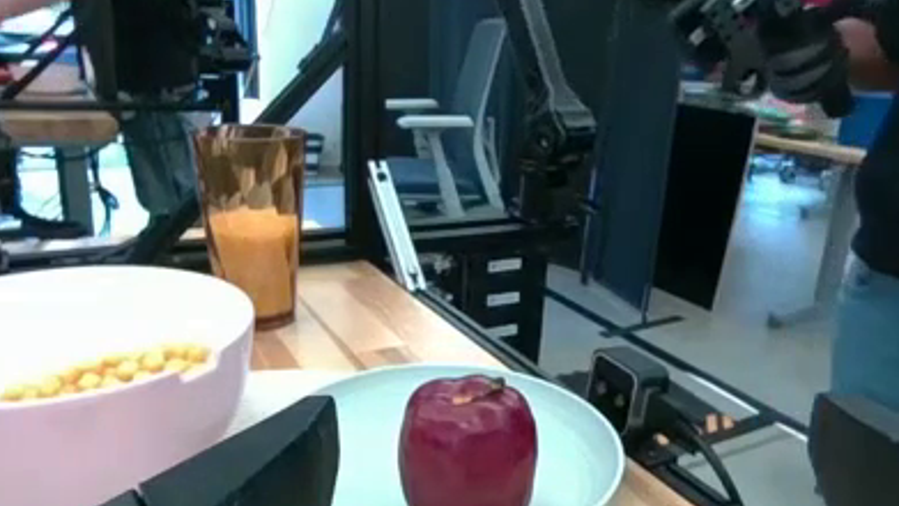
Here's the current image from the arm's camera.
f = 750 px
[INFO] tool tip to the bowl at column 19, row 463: 29.9 cm
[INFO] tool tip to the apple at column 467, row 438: 22.1 cm
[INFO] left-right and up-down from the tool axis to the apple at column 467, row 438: 2.8 cm to the left and 11.2 cm down
